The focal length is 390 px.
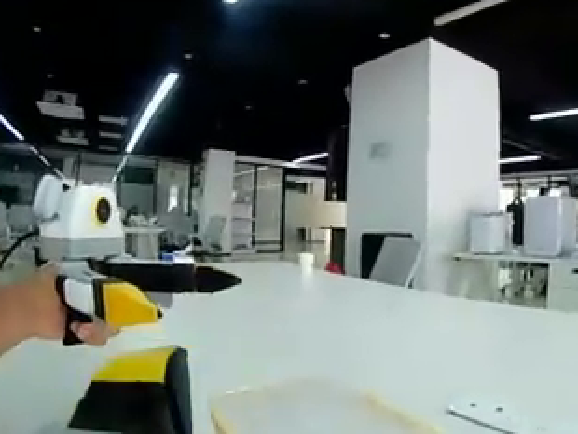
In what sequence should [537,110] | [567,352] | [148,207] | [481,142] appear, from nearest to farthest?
1. [567,352]
2. [481,142]
3. [537,110]
4. [148,207]

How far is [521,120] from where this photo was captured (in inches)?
189.37

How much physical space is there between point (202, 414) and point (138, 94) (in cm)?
558.1

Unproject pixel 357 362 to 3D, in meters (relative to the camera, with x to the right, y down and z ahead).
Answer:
(0.102, 0.244, 0.622)

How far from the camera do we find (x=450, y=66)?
3094 mm

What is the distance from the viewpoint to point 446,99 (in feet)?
10.01

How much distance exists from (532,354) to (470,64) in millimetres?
3425

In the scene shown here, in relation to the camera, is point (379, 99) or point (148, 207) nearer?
point (379, 99)

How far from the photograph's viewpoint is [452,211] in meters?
3.03

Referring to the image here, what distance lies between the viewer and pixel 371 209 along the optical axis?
3.43 m

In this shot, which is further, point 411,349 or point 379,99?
point 379,99

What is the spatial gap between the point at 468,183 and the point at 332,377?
302.5cm

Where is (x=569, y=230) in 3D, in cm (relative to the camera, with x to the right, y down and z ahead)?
(180.2, 11.5, 208.7)

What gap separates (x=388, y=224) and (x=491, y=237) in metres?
0.94

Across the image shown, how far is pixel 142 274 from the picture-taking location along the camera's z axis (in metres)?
0.36

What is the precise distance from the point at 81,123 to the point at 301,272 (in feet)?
21.79

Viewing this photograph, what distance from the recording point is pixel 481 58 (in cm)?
343.2

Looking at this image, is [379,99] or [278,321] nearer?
[278,321]

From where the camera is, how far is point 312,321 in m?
0.90

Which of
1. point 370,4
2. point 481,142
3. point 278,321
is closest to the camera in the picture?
point 278,321

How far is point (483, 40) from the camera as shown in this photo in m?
3.14

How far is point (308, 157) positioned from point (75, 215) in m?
6.06

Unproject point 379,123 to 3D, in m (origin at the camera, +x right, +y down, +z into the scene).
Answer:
(0.803, -0.847, 3.424)
